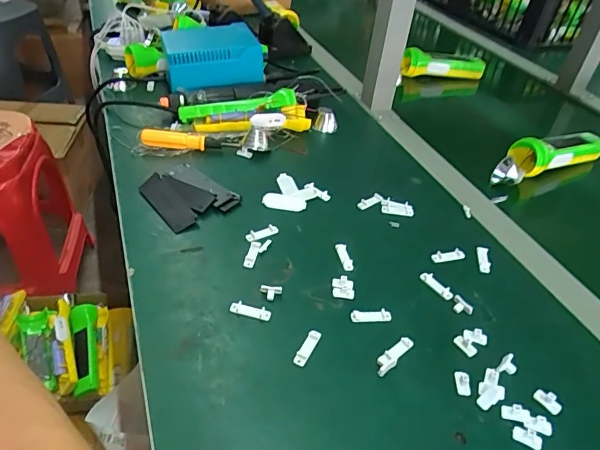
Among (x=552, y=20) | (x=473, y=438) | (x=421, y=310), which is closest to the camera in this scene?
(x=473, y=438)

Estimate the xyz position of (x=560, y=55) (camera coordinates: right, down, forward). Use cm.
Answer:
(68.2, -44.4, 120.2)

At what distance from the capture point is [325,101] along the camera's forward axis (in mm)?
718

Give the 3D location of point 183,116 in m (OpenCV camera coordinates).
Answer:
(-0.163, -0.151, 0.639)

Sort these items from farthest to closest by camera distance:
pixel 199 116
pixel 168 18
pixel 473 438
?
pixel 168 18 → pixel 199 116 → pixel 473 438

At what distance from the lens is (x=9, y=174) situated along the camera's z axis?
3.537ft

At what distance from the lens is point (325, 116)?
710 millimetres

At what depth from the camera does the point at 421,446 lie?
0.336 meters

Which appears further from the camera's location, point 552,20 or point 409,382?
point 552,20

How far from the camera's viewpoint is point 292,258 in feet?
1.579

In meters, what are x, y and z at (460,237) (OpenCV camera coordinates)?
(0.183, 0.014, 0.523)

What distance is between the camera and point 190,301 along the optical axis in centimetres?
42.2

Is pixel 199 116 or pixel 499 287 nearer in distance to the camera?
pixel 499 287

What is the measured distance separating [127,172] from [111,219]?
129.6cm

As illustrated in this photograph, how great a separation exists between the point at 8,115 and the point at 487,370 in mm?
1308

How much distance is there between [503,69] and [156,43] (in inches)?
36.65

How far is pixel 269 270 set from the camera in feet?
1.517

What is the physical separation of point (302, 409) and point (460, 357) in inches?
5.91

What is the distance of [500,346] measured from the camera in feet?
1.353

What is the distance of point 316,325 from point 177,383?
128 millimetres

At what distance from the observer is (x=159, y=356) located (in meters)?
0.374

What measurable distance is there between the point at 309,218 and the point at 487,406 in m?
0.267

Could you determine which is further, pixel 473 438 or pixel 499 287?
pixel 499 287
